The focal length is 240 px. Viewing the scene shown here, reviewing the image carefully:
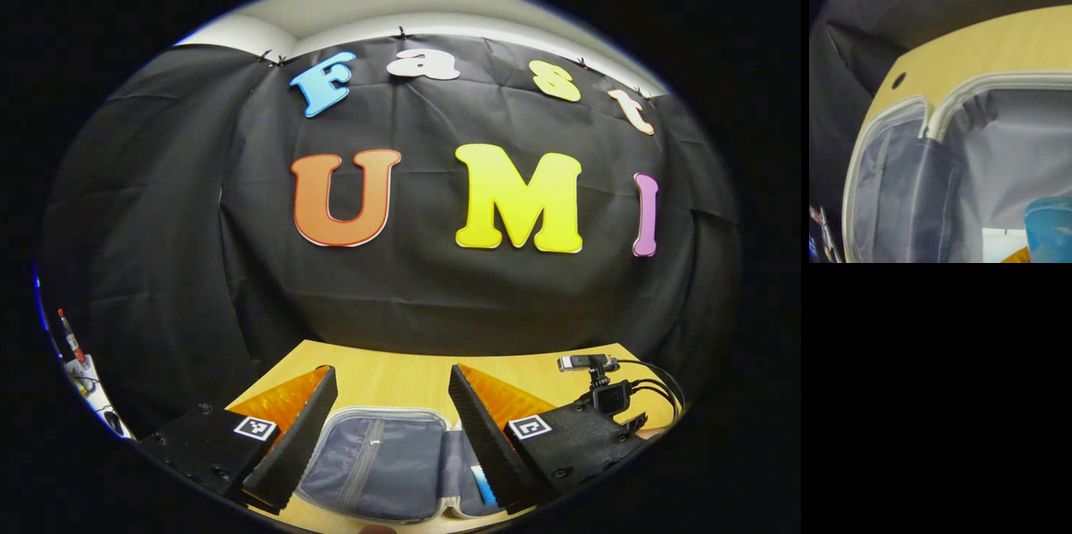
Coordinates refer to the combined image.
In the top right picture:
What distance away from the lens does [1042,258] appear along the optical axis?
3.36 inches

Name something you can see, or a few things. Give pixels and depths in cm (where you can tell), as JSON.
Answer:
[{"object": "grey-lined open suitcase", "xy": [1063, 148]}, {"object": "blue translucent tube", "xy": [1063, 242], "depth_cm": 7.8}]

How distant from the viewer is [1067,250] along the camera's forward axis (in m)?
0.08

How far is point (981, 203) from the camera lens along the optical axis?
0.24 m

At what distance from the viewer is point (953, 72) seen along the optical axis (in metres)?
0.42

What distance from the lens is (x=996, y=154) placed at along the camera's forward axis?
244 millimetres

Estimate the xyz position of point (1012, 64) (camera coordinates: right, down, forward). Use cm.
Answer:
(10.1, -11.7, 34.3)

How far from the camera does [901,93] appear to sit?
49.8cm

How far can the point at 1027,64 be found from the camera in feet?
1.07

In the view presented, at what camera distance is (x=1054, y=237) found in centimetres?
8.1

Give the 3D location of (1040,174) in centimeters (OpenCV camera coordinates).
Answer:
(9.5, 4.6, 21.0)
